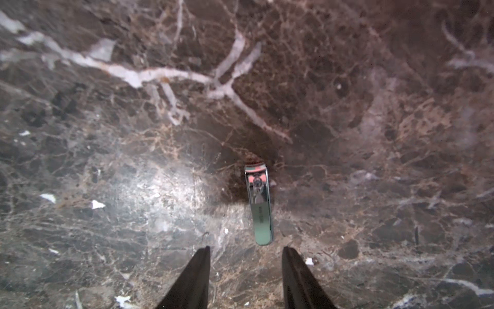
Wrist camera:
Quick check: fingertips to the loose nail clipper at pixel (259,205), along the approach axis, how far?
Around 2.4 centimeters forward.
